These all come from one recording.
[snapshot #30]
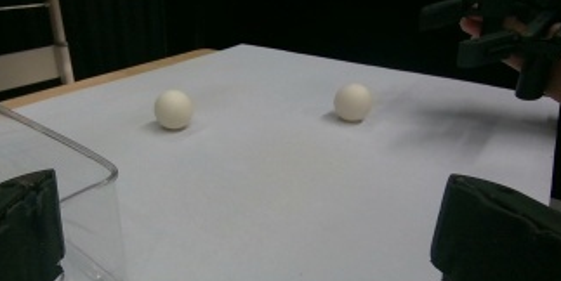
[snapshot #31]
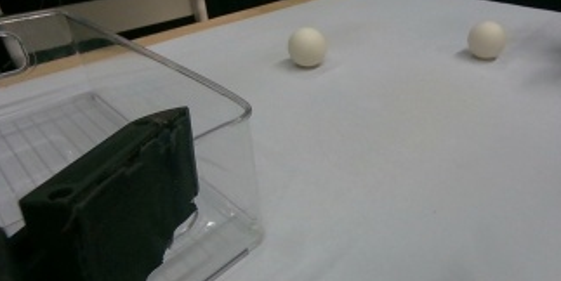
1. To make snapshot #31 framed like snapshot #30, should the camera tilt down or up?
up
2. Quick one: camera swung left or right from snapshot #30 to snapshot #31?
left
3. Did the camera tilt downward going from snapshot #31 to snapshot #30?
no
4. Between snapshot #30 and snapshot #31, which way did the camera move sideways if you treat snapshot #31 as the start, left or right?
right
